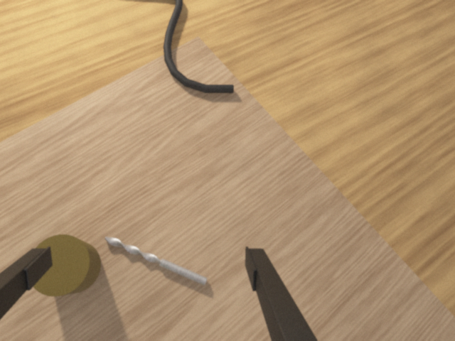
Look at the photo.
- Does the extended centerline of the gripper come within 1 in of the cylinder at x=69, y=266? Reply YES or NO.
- NO
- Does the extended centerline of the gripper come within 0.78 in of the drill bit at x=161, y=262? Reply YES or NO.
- NO
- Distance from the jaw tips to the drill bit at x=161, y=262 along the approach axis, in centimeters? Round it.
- 8 cm
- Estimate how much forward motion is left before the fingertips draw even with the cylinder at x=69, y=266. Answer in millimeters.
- 49 mm
